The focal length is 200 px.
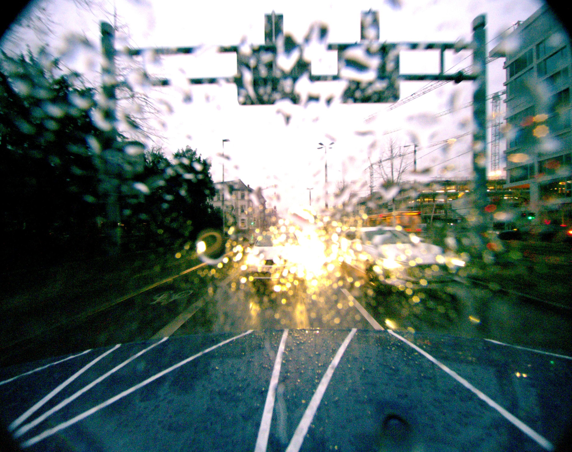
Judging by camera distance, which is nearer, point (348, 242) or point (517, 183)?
point (348, 242)

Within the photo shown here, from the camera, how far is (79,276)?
453 centimetres

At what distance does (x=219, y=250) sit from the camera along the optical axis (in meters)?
13.7

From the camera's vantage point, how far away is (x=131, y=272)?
19.8ft

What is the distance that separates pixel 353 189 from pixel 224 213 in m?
13.0

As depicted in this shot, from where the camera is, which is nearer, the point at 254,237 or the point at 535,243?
the point at 535,243

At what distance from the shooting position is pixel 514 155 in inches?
1384

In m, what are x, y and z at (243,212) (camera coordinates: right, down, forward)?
(-12.31, -4.39, 56.42)

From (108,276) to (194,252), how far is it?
4.83 m

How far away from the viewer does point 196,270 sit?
8173 mm

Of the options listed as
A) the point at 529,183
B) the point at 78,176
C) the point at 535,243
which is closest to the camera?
the point at 78,176

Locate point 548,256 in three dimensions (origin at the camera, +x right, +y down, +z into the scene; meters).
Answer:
(11.29, 1.20, 8.67)

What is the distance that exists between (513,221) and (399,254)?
5903cm

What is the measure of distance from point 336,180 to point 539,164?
36.5 meters

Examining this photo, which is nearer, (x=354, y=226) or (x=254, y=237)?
(x=254, y=237)

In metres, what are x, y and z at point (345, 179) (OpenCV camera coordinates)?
(6.04, -5.12, 20.98)

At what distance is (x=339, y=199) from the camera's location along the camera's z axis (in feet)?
69.7

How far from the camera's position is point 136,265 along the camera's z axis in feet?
20.5

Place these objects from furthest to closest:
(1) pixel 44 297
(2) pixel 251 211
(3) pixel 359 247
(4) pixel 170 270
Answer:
(2) pixel 251 211 > (4) pixel 170 270 > (3) pixel 359 247 > (1) pixel 44 297

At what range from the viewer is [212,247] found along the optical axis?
40.7 ft

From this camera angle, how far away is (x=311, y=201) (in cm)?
5723

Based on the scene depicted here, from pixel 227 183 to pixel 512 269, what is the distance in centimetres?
6401

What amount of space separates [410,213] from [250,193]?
43.9 meters
